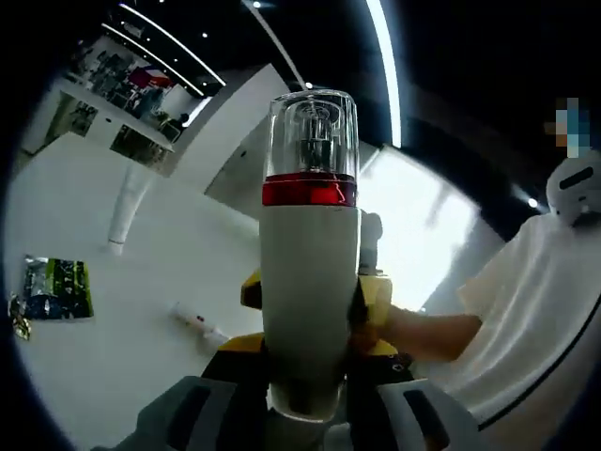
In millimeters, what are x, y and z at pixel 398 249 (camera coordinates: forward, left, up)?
(2277, -1086, -47)

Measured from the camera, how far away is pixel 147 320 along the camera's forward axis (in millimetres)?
229

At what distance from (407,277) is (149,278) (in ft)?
7.96

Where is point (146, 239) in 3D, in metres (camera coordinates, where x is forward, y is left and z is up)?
(0.381, 0.420, 0.017)

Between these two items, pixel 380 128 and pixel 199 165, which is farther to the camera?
pixel 380 128

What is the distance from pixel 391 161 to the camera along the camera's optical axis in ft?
8.18

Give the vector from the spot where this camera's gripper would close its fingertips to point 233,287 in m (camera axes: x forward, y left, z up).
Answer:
(0.415, 0.220, -0.069)

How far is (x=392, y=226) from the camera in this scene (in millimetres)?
2352

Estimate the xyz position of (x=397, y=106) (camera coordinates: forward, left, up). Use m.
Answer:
(1.523, -0.896, 1.422)

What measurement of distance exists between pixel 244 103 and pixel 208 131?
61.8cm

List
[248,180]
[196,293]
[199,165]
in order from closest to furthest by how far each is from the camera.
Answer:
[196,293]
[199,165]
[248,180]

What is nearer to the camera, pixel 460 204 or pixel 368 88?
pixel 368 88

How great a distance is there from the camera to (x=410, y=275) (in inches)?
85.66

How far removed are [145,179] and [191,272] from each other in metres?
0.57

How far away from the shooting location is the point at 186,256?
1.561 ft

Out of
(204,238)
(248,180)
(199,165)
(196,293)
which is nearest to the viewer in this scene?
(196,293)

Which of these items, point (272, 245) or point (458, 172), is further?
point (458, 172)

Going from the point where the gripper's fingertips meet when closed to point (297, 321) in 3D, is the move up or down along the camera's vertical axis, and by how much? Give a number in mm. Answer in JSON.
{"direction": "up", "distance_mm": 21}

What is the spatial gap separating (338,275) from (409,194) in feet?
8.92

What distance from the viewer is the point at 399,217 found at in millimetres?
2341

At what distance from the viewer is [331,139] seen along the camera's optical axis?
0.233ft

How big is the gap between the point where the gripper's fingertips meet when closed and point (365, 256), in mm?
97

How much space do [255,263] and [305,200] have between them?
0.80m

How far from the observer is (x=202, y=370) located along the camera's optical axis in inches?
9.35

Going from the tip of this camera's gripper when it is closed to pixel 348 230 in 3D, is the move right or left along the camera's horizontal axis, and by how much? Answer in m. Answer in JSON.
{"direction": "right", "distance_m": 0.017}

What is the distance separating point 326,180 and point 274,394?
0.357ft

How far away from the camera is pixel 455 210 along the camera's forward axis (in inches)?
83.60
